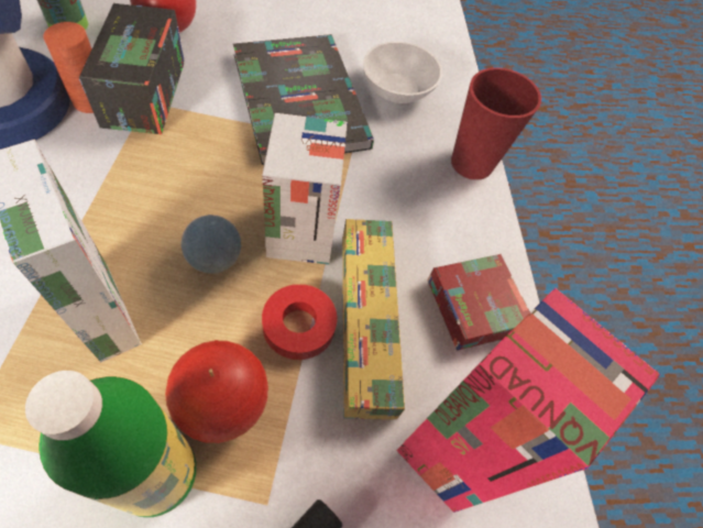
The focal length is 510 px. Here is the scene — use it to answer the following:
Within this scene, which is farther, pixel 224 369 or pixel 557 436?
pixel 224 369

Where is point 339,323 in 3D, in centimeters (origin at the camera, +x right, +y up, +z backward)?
(-1.2, -5.8, -49.3)

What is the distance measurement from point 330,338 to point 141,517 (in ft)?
0.690

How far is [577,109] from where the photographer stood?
1.667 meters

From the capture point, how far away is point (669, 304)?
1.317 m

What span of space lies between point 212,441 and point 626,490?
1008mm

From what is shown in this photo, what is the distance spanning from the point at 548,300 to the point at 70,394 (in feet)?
0.809

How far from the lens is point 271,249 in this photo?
0.507 meters

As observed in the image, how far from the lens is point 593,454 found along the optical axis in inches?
9.42

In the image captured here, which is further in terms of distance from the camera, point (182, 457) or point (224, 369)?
point (224, 369)

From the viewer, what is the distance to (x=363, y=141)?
1.967 feet

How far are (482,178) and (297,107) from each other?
9.26 inches

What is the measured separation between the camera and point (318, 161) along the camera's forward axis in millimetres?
429

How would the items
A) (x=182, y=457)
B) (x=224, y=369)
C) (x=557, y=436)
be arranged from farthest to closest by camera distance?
(x=224, y=369) → (x=182, y=457) → (x=557, y=436)

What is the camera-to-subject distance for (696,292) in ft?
4.419

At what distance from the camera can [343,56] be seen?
0.700 meters

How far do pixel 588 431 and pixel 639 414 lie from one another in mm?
1080

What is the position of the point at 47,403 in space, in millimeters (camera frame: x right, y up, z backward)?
(-141, -65, -229)

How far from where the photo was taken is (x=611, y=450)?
1.102 m

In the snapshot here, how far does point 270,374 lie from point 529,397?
0.868 ft

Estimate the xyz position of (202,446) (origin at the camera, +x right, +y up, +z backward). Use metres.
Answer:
(-0.125, -0.153, -0.419)

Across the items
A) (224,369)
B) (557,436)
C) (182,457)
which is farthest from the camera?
(224,369)
